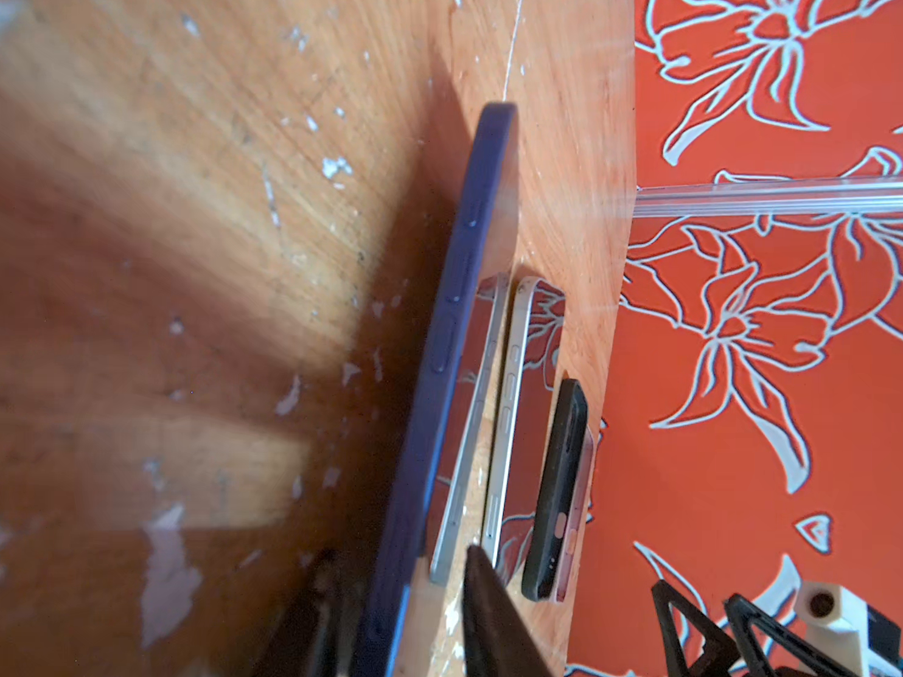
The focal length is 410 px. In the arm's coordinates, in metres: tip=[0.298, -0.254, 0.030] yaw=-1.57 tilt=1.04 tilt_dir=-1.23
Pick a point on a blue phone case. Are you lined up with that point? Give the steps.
Blue phone case: pixel (492, 180)
Where the gripper would land if it went straight down: (346, 548)
Error right in the image ≈ 0.025 m
Error up in the image ≈ 0.083 m
Image right, in the arm's axes = (cos(yaw), sin(yaw)) = (cos(-1.57), sin(-1.57)) = (0.001, -1.000)
Image up, in the arm's axes = (-sin(yaw), cos(yaw)) = (1.000, 0.001)
Move = error right × image right + error up × image up = 0.025 × (0.001, -1.000) + 0.083 × (1.000, 0.001) = (0.083, -0.025) m
Goal = tip + move = (0.298, -0.254) + (0.083, -0.025) = (0.381, -0.279) m
Distance to move = √(0.083² + (-0.025)²) = 0.087 m
Lined up (within 0.02 m)? 0.087 ≥ 0.02, so no
